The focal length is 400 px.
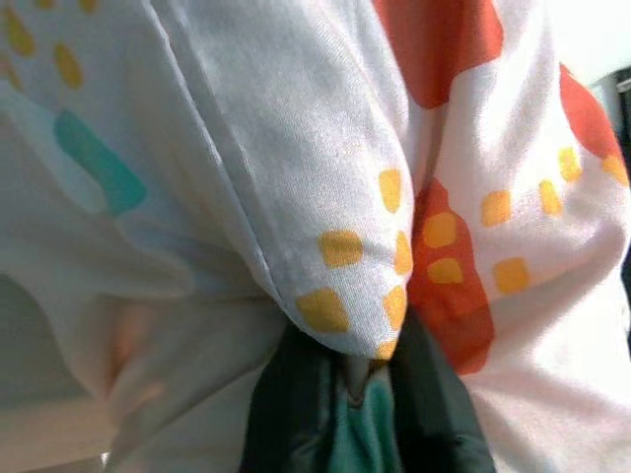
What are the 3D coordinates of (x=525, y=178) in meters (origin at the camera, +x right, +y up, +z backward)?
(0.048, 0.013, -0.093)

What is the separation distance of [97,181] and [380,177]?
5.6 cm

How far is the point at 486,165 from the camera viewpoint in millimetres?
88

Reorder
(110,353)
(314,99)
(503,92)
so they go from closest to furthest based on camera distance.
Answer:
(314,99) → (503,92) → (110,353)

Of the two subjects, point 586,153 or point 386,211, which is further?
point 586,153

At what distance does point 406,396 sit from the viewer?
67 millimetres

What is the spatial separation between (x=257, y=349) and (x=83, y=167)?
0.170 ft

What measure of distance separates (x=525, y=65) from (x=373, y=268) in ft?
0.206

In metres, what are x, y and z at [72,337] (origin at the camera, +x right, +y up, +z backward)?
(-0.068, -0.028, -0.111)

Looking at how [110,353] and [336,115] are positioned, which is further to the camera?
[110,353]

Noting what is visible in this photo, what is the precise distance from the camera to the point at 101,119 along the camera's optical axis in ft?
0.244

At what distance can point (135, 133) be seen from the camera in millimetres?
73

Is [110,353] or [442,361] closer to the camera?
[442,361]

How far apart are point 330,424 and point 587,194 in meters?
0.090

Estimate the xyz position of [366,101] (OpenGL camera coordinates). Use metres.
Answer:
(0.008, 0.023, -0.068)

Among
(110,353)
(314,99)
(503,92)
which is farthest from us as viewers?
(110,353)

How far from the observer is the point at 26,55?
77 millimetres

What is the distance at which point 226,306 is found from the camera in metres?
0.093

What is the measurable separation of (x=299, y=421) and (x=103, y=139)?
0.203ft

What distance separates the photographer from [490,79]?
0.084 meters

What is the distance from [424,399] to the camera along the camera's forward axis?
6.6 centimetres

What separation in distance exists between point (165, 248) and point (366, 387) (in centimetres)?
4.9

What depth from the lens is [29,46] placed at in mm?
76
